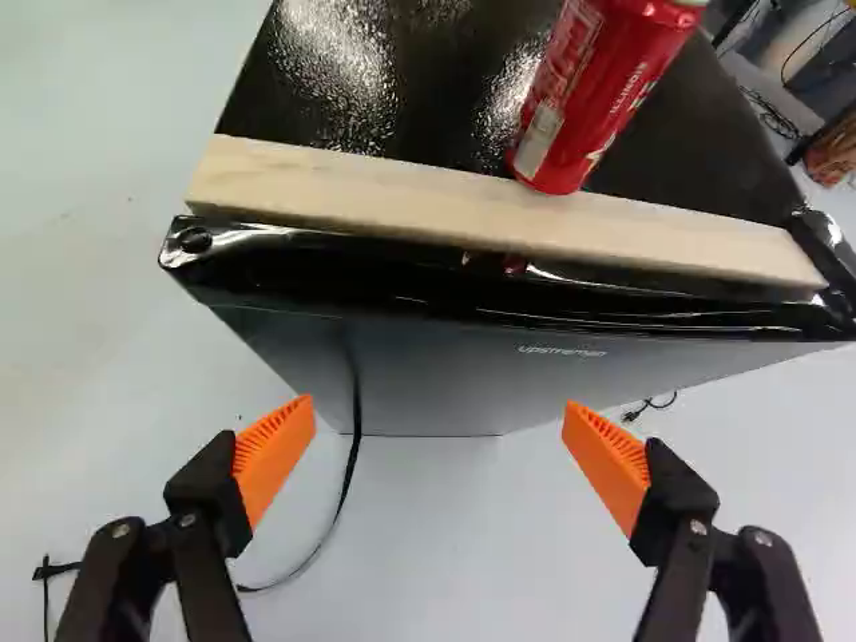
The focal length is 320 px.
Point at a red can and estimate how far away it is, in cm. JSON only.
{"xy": [595, 87], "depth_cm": 14.8}
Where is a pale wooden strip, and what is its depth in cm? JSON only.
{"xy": [468, 211], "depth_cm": 19.4}
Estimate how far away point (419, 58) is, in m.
0.255
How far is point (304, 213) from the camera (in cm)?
17.7
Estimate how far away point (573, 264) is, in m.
0.202
